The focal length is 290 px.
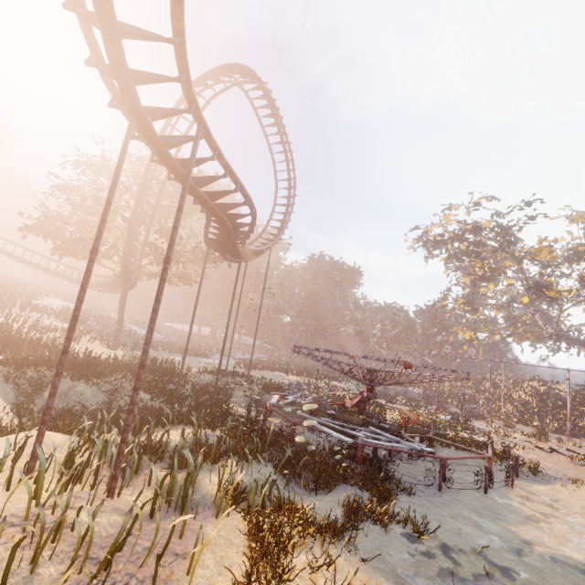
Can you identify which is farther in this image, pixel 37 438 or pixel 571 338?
pixel 571 338

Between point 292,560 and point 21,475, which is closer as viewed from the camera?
point 21,475

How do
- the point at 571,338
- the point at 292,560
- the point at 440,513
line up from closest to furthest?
1. the point at 292,560
2. the point at 440,513
3. the point at 571,338

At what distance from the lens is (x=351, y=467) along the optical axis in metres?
10.7

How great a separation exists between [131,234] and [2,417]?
16.6 metres

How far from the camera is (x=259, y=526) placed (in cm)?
661

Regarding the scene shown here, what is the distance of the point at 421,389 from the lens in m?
42.5

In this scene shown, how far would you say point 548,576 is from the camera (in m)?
6.50

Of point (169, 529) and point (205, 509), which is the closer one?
point (169, 529)

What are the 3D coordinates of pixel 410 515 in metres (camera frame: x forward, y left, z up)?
(7.55, -3.06, -5.77)

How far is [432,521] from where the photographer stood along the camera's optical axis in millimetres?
8062

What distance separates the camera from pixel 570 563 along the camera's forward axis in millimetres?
7105

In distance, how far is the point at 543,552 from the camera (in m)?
7.39

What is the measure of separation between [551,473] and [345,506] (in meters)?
12.4

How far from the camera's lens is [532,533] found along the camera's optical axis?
27.2 ft

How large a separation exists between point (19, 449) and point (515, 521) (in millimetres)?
13190

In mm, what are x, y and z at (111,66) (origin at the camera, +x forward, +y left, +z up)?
(6129, 3783, 4740)

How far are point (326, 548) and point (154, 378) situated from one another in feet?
46.4

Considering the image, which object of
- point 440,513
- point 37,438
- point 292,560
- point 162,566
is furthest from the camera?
point 440,513

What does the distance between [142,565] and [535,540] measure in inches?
386

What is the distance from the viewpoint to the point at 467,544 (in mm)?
7246

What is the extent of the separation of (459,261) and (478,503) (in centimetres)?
3730

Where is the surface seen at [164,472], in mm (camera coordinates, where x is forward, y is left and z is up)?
(8773, 3825, -5387)
